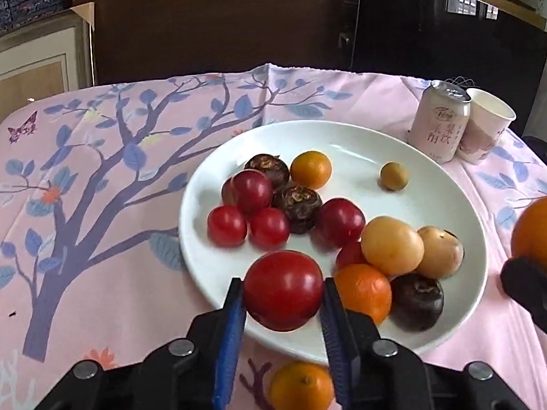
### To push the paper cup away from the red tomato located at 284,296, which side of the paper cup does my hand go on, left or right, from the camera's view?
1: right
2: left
2

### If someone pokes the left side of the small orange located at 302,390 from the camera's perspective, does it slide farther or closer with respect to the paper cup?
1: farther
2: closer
2

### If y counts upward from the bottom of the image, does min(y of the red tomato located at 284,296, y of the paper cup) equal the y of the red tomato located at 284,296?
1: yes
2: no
1

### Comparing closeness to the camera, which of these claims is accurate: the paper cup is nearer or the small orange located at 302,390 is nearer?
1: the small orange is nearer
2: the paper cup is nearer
1

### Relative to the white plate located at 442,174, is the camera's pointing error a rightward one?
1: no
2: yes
1

